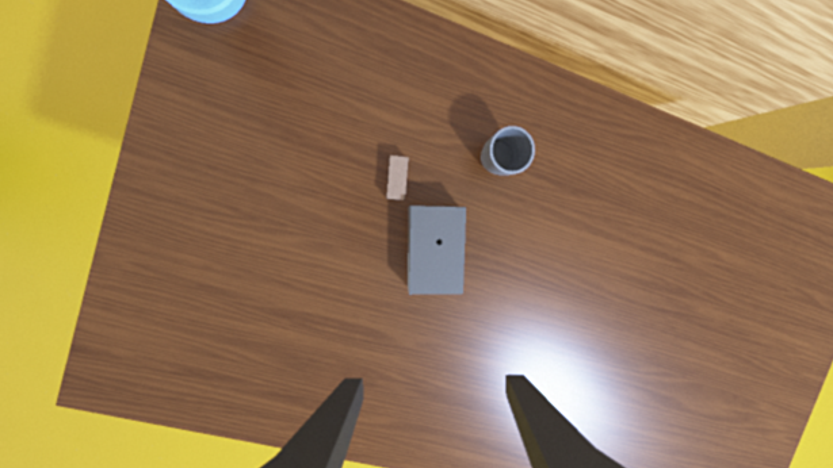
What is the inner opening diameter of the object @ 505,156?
Roughly 2 in.

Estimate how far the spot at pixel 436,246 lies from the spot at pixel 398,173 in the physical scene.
Roughly 4 in.

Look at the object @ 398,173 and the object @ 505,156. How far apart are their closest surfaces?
Roughly 4 in.

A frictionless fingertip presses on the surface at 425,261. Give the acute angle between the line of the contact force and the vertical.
Roughly 0 deg.

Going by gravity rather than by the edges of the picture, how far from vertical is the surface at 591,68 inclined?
Roughly 0 deg.

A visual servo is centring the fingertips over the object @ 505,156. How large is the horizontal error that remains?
Roughly 7 in.

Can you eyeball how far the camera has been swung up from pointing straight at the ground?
Roughly 7 deg.

